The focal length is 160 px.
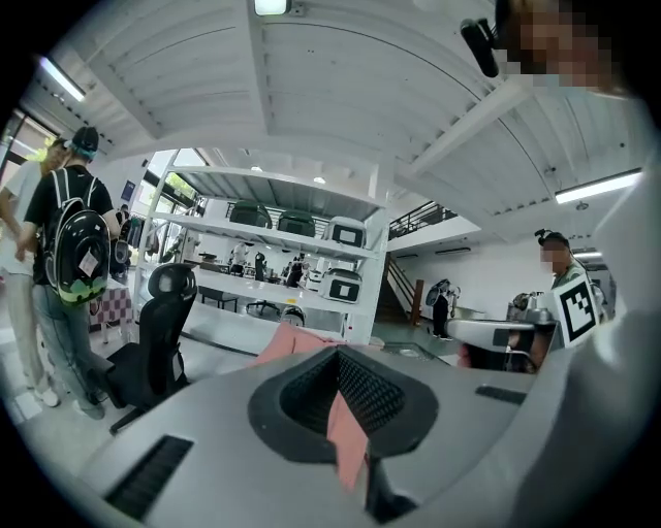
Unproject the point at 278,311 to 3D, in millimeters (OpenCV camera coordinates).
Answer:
(-1118, 948, 2948)

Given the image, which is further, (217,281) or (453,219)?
(453,219)

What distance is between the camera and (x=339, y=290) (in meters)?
1.207

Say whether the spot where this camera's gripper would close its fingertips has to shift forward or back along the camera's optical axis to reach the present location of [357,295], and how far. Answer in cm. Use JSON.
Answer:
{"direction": "forward", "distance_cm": 112.5}

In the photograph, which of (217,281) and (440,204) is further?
(440,204)

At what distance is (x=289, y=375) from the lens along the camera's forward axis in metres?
0.070

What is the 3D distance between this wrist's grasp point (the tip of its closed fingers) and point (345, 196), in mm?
1158

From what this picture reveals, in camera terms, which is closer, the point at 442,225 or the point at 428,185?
the point at 428,185

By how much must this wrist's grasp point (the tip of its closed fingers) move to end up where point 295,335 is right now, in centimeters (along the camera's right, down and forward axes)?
(-24.6, 38.9, 79.6)

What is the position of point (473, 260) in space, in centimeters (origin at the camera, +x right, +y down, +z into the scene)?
(364.7, -11.4, 329.3)

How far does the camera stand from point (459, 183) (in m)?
1.803

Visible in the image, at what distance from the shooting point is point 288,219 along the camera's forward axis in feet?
3.947

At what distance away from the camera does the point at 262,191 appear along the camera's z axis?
126.1cm

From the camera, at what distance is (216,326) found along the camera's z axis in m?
1.032

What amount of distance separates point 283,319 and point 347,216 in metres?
1.322

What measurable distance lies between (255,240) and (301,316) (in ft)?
3.271

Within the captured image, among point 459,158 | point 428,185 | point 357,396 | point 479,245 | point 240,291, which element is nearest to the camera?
point 357,396

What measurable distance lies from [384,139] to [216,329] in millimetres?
2567

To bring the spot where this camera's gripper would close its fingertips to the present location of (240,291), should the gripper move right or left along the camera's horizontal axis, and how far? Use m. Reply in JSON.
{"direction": "left", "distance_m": 0.630}

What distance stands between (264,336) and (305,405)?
4.315ft

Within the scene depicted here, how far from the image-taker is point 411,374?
6.5 cm

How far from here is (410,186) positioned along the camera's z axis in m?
1.896

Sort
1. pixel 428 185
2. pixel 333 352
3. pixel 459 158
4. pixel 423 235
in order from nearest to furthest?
1. pixel 333 352
2. pixel 459 158
3. pixel 428 185
4. pixel 423 235

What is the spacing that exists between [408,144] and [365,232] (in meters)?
1.394

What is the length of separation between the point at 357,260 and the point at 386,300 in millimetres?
3242

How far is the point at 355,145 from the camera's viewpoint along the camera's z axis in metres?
1.672

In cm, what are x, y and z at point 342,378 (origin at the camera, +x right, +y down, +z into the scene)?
(0.6, 8.1, 9.6)
